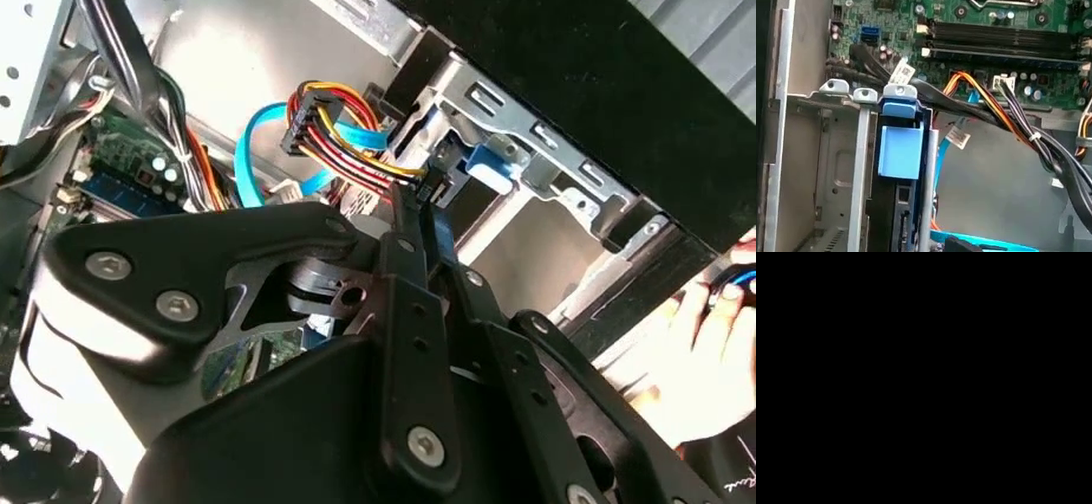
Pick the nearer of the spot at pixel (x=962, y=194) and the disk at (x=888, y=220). The disk at (x=888, y=220)
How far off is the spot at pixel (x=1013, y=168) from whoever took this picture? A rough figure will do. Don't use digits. Thirty-three centimetres
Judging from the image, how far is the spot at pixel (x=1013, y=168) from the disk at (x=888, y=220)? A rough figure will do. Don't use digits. Nineteen centimetres
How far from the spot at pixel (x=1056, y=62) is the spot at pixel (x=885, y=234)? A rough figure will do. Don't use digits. Twenty-one centimetres
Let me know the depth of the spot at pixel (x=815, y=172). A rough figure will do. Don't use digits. Thirty-one centimetres
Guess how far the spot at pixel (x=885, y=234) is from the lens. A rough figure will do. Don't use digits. Seventeen centimetres
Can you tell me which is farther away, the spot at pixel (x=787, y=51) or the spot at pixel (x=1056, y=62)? The spot at pixel (x=1056, y=62)
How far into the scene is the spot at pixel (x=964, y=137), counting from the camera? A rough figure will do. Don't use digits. Twenty-seven centimetres
